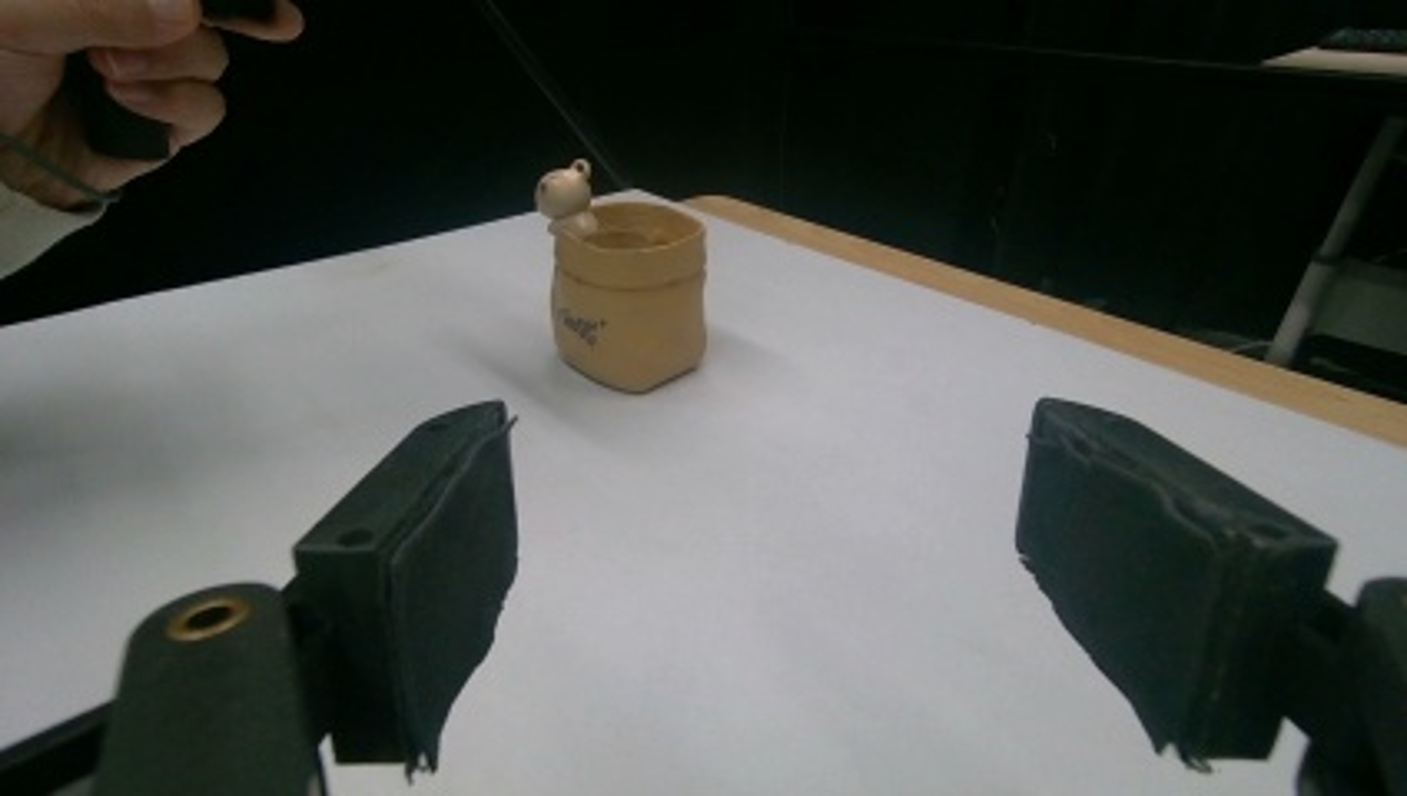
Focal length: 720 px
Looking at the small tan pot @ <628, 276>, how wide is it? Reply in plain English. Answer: Best guess: 7.5 centimetres.
